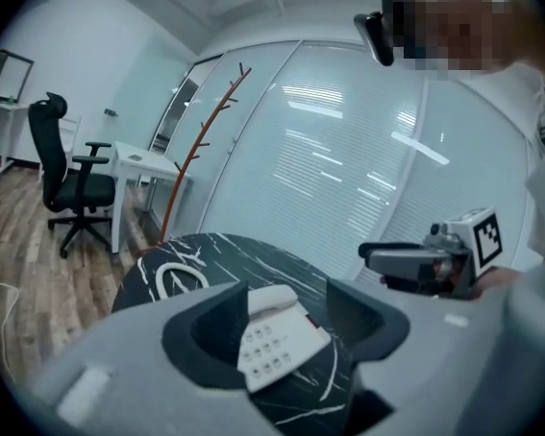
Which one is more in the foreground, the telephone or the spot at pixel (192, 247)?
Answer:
The telephone
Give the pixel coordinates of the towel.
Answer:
I can't see the towel here.
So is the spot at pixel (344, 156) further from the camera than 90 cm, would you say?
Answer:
Nope
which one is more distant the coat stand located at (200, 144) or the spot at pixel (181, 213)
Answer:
The spot at pixel (181, 213)
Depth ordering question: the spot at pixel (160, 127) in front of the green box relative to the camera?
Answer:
I can't tell, because I don't see any green box.
